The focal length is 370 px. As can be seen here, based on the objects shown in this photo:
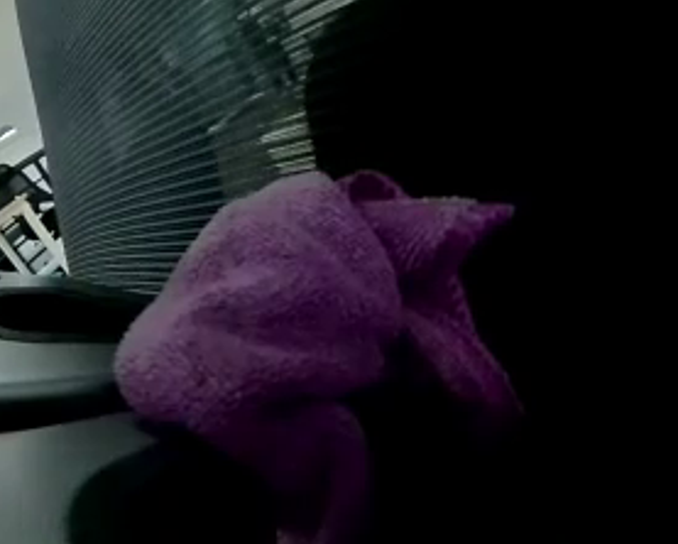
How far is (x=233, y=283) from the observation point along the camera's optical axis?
0.074 m

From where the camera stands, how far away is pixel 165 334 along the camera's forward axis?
68 mm

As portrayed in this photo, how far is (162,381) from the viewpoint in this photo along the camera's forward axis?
0.065 m

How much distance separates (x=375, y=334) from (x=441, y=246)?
2.6cm

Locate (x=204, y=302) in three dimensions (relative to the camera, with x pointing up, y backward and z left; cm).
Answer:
(-0.7, -7.1, 2.7)

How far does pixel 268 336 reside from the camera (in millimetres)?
73

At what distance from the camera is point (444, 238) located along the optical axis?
0.085 metres

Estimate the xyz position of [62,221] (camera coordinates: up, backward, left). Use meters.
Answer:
(0.031, -0.233, 0.205)

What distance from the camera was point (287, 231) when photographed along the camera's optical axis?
7.8 cm

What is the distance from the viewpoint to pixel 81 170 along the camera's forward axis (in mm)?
197

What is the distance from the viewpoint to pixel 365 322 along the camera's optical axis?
78 mm

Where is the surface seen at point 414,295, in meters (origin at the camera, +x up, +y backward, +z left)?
(-0.006, -0.087, -0.018)

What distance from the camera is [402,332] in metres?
0.084

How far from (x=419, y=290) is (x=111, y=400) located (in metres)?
0.079
